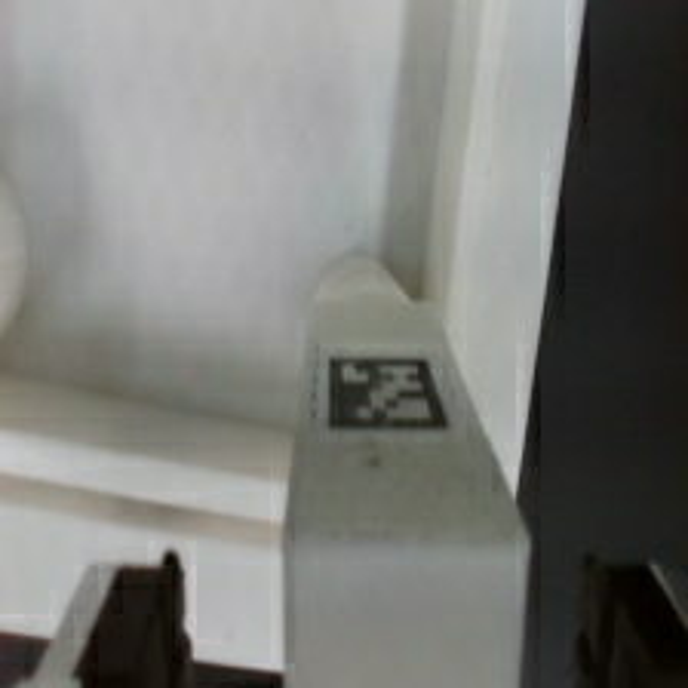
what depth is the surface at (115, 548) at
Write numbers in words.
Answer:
Thirteen centimetres
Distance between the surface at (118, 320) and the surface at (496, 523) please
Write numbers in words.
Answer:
Twelve centimetres
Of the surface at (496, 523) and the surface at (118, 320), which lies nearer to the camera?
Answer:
The surface at (496, 523)
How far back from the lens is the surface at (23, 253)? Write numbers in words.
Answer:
Fourteen centimetres
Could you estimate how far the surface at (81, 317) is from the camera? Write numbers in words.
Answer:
Fourteen centimetres
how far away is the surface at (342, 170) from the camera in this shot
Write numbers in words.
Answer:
Fifteen centimetres
